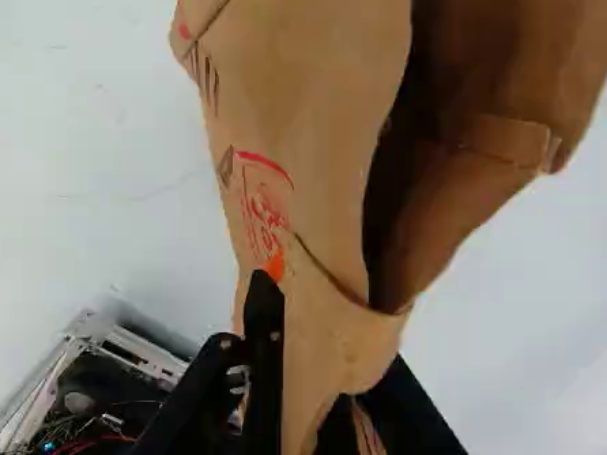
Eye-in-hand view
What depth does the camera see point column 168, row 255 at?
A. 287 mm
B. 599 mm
B. 599 mm
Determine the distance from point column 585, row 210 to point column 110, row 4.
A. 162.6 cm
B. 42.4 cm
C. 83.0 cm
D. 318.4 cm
C. 83.0 cm
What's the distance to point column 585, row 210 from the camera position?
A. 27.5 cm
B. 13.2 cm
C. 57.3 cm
C. 57.3 cm
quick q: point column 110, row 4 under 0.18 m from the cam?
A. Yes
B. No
B. No
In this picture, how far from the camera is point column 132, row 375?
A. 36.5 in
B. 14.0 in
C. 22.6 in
C. 22.6 in
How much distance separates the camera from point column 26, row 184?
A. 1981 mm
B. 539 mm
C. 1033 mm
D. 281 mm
B. 539 mm
